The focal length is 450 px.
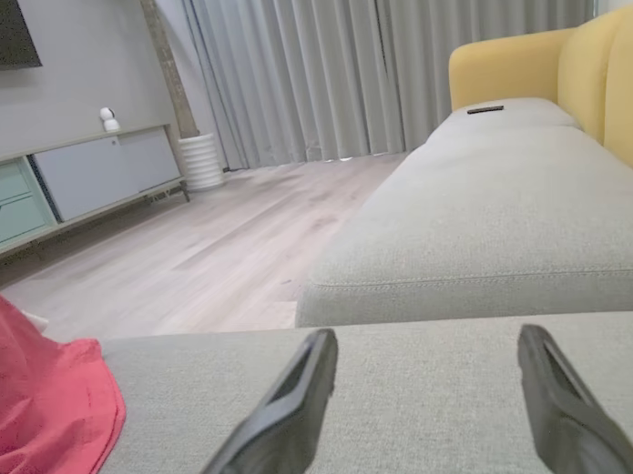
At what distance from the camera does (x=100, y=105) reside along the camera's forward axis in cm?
313.0

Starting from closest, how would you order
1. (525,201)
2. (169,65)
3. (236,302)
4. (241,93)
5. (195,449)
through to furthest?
(195,449)
(525,201)
(236,302)
(169,65)
(241,93)

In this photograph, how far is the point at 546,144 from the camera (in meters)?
1.012

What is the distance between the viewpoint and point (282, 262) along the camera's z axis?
172.5 cm

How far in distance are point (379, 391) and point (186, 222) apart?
252.5cm

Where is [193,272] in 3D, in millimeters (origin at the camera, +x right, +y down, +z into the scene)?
(-448, 141, 1829)

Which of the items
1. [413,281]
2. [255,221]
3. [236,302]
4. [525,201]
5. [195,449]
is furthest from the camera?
[255,221]

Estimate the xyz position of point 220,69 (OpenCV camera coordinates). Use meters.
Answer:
(-0.711, -1.294, 4.004)

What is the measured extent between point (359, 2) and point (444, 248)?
3.355 metres

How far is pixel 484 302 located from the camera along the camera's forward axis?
504mm

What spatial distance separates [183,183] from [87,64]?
808mm

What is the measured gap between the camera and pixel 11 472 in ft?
0.886

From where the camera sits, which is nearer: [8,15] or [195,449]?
[195,449]

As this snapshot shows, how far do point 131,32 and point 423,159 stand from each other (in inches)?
115.03

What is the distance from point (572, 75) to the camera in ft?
5.865

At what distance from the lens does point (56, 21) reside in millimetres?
2923

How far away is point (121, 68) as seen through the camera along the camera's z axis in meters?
3.312

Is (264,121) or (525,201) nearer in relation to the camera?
(525,201)

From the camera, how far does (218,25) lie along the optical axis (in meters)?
3.894

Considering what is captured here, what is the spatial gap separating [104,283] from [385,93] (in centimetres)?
249.2

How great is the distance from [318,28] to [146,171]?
1675 millimetres

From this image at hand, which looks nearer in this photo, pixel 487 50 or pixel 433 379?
pixel 433 379

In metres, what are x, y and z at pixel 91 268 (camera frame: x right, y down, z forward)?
(-0.937, 0.149, 2.162)
